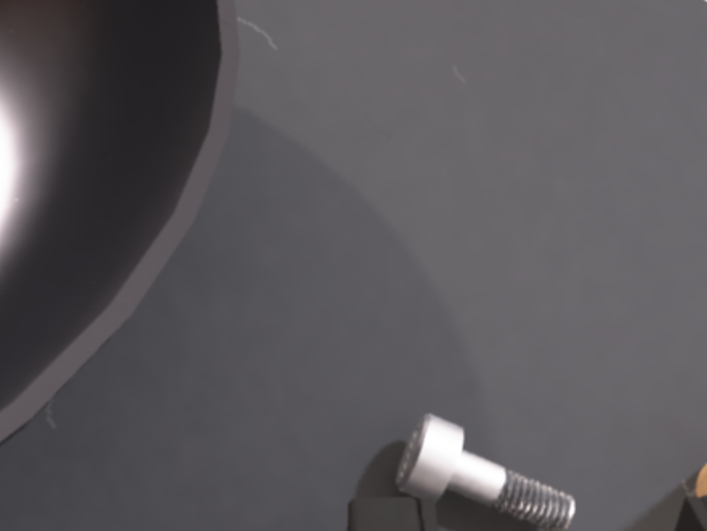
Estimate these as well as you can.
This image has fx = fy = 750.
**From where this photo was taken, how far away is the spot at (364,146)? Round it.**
Looks like 19 cm.

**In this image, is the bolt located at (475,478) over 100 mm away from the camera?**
Yes.

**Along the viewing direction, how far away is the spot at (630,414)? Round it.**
Roughly 16 cm from the viewpoint.

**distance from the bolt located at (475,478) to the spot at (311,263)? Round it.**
Close to 6 cm.

